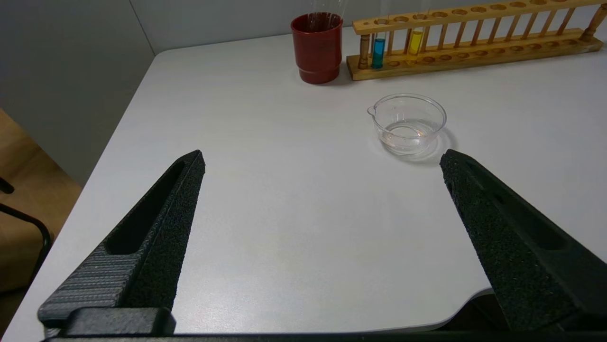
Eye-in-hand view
nearer the camera? pixel (606, 141) or pixel (396, 64)
Reply in plain English.

Pixel (606, 141), I think.

Estimate depth: pixel (118, 108). (Unit: millimetres) Reply in plain English.

Its depth is about 802 mm.

Depth to pixel (566, 282), please. (Unit: millimetres) Reply in plain English.

Approximately 65 mm.

Guess how far pixel (536, 249) is from the lens. (Unit: millimetres) Reply in plain English.

Close to 73 mm.

